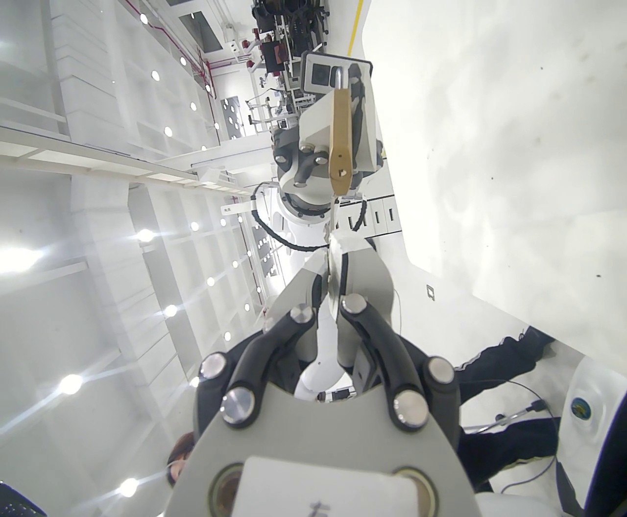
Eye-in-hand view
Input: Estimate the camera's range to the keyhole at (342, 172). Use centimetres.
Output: around 15.2 cm
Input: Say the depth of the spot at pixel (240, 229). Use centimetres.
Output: around 756.4 cm
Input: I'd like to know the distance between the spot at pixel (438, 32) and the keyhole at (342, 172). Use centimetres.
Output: around 32.4 cm
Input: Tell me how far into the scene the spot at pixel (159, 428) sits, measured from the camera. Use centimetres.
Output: around 385.0 cm
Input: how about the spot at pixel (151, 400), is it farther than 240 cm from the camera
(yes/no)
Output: yes
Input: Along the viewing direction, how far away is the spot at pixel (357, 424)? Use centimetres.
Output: around 6.2 cm
